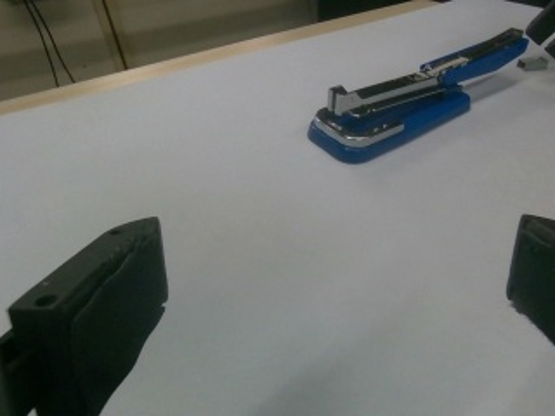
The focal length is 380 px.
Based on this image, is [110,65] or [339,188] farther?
[110,65]

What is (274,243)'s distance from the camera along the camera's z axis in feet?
0.664

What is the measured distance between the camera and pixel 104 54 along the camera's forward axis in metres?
1.339

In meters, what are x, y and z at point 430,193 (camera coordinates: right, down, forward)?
(0.094, -0.009, 0.224)

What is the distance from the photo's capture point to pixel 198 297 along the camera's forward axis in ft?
0.590

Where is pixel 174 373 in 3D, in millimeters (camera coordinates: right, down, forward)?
(-41, 67, 153)

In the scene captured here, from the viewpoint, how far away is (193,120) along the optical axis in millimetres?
309

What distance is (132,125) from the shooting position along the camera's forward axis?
0.310 meters

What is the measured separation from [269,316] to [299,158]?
12.4 cm

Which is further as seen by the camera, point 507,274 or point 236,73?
point 236,73

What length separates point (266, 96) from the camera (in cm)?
33.7

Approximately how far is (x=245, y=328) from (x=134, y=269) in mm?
97

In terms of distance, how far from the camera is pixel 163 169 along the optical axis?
0.260 meters

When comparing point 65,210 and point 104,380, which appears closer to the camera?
point 104,380

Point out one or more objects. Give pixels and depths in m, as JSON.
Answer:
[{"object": "staples", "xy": [531, 65], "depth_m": 0.346}, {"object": "stapler", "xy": [399, 113], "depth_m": 0.271}]

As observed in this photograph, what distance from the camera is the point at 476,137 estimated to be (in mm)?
266

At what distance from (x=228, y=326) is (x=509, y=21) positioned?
20.34 inches

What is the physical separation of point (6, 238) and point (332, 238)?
7.22 inches
